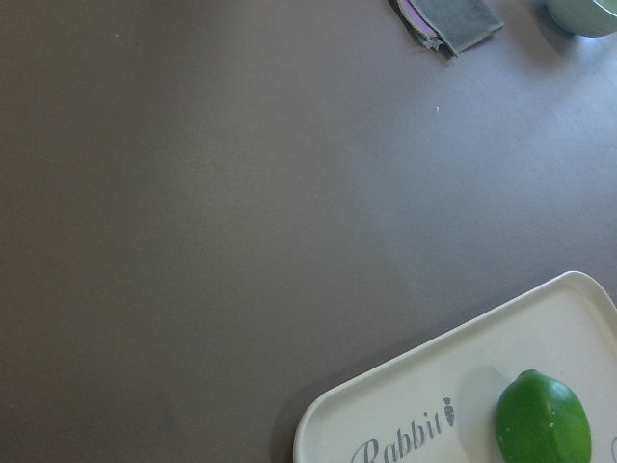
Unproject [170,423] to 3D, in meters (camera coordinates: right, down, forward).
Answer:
(-0.070, 0.096, 0.226)

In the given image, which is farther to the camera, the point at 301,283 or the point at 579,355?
the point at 579,355

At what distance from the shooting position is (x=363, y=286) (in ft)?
0.996

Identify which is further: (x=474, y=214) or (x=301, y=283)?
(x=474, y=214)

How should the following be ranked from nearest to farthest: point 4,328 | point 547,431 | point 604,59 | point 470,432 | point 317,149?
1. point 4,328
2. point 547,431
3. point 470,432
4. point 317,149
5. point 604,59

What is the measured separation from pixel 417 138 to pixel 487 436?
236 millimetres

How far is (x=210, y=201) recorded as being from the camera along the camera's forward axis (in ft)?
0.942

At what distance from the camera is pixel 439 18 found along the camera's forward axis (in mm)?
468

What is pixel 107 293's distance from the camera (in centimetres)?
24.0

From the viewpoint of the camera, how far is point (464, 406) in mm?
292

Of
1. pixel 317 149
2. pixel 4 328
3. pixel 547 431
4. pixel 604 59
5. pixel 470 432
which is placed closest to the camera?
pixel 4 328

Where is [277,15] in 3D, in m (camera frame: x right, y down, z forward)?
(-0.027, -0.188, 0.386)

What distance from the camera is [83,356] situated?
0.224 m

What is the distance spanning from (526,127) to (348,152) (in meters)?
0.225

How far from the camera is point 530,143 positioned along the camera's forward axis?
0.449 metres

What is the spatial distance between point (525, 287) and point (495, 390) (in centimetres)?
9.6

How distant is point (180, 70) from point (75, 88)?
0.072 meters

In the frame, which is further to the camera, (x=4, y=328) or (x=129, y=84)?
(x=129, y=84)

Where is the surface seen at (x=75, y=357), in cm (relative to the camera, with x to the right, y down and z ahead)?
(-11.6, 6.1, 22.2)

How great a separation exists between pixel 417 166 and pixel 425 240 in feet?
0.226

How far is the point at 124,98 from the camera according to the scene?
0.967 ft

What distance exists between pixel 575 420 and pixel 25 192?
336 millimetres

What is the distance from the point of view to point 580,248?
40.9 cm
